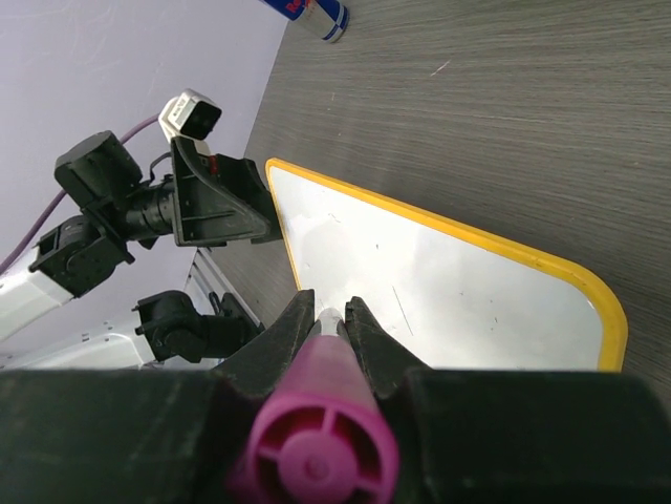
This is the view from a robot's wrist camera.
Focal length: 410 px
Which is farther out, the spot at (186,265) or the spot at (348,81)? Reply in plain English. Of the spot at (186,265) and the spot at (348,81), the more remote from the camera is the spot at (186,265).
Relative to the camera, is the spot at (533,267) farther off than the spot at (322,209)? Return a boolean. False
Check whether the distance from the camera to the spot at (481,37) is below 20 centimeters. Return a boolean. False
How far is the spot at (322,209) to the spot at (186,265)? [centimetres] Reply in plain English. The distance from the spot at (322,209) to the spot at (186,265) is 65.5 centimeters.
Check: the spot at (361,272) nearer than 20 centimeters to camera? Return a boolean. False
What is the distance between the camera and the spot at (654,390)? [centimetres] Reply in plain English. The distance between the lens and the spot at (654,390) is 22.9 centimeters.
